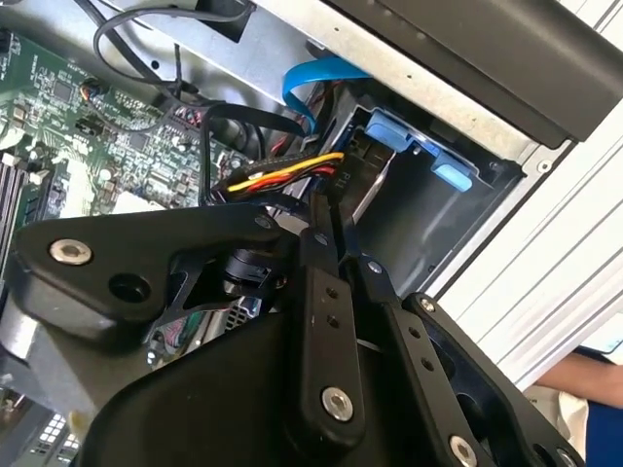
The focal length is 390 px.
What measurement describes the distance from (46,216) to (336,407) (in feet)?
1.125

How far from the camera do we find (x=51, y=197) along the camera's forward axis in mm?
309

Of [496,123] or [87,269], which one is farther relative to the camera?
[496,123]

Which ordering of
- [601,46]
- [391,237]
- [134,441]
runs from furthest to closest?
[391,237] > [601,46] > [134,441]

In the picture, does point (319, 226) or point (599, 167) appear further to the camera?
point (599, 167)

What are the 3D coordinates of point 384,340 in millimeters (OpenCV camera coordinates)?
(17, 26, 92)

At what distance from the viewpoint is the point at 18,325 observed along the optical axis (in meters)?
0.067

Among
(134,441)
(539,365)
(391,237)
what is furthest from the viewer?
(539,365)

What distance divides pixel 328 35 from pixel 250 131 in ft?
0.569

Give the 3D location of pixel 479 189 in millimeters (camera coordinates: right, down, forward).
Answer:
(73, -19, 165)

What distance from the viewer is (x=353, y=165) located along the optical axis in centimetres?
15.5

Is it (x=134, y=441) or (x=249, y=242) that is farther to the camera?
(x=249, y=242)

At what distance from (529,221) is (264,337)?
333 mm

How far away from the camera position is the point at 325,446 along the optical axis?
0.059 m

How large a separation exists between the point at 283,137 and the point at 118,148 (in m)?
0.127

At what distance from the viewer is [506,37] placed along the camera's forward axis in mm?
123

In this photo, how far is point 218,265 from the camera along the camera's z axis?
0.104 metres

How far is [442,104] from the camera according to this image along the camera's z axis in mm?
131

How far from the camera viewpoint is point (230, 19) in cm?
17.3

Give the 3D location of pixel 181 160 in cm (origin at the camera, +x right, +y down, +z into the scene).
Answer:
(-9.9, -5.6, 29.3)

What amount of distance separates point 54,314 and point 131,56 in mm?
253

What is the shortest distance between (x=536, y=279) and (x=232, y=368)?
1.248 feet

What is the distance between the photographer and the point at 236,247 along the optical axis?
0.329 ft
